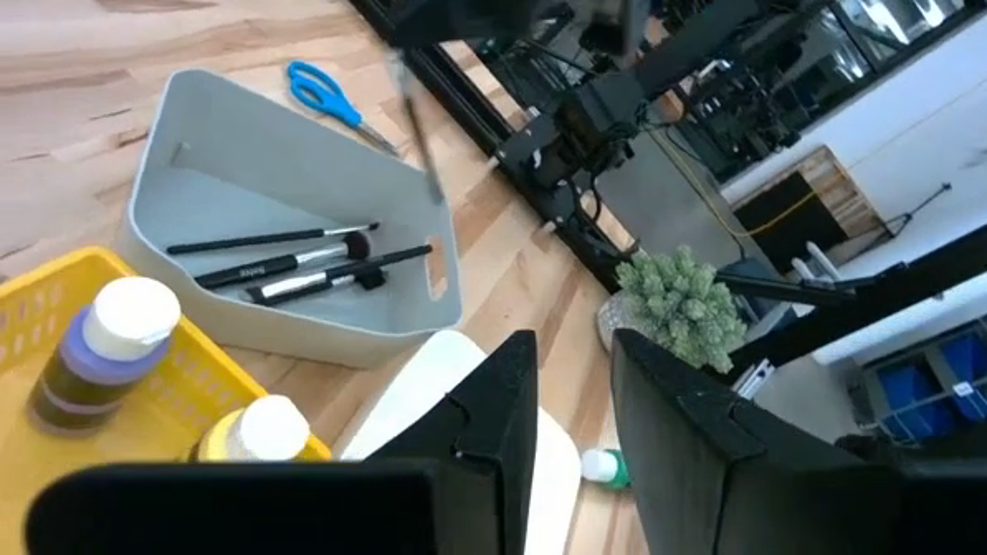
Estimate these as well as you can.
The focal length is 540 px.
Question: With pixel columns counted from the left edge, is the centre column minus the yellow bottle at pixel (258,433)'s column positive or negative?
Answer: Positive.

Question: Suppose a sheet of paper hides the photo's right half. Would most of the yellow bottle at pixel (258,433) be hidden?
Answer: No.

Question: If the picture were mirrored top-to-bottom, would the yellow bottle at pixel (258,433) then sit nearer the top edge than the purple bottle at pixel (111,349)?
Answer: Yes.

